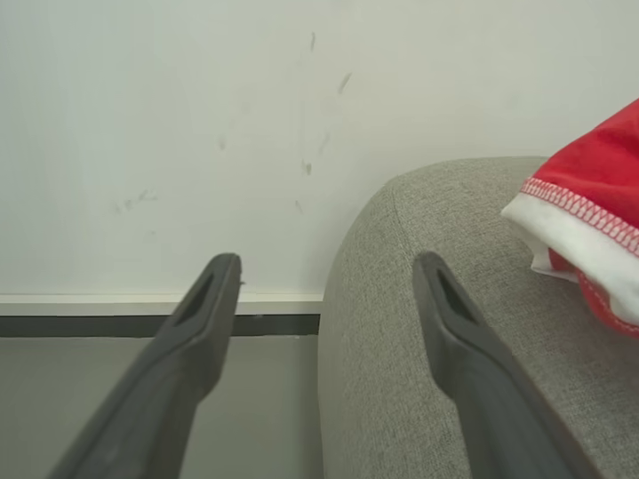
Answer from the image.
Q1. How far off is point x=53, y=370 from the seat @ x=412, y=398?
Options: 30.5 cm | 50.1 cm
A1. 50.1 cm

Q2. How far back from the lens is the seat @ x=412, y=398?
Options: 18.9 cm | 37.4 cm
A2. 18.9 cm

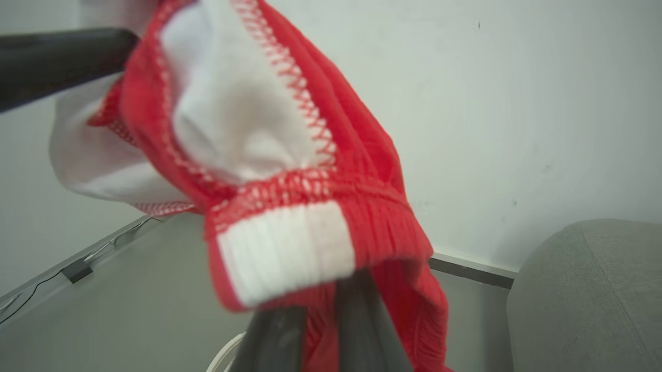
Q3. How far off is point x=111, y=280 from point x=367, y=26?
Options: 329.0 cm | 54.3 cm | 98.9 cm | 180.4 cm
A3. 98.9 cm

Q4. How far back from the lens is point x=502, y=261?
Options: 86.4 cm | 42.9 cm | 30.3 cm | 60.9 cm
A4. 60.9 cm

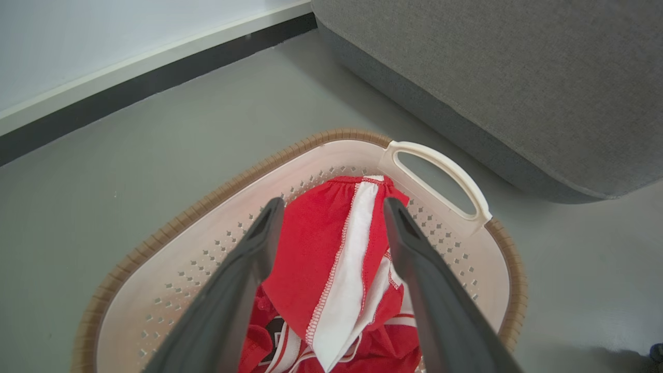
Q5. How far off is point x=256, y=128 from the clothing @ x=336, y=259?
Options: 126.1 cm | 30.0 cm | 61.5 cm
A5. 30.0 cm

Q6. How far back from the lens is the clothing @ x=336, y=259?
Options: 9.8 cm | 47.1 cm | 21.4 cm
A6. 21.4 cm

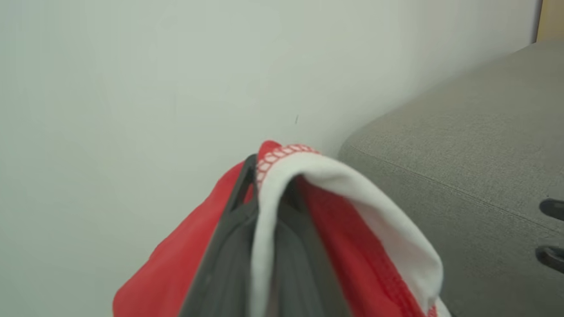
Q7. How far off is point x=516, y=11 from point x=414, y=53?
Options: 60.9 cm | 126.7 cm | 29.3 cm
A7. 60.9 cm

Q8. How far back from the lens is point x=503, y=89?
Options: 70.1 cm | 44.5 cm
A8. 70.1 cm

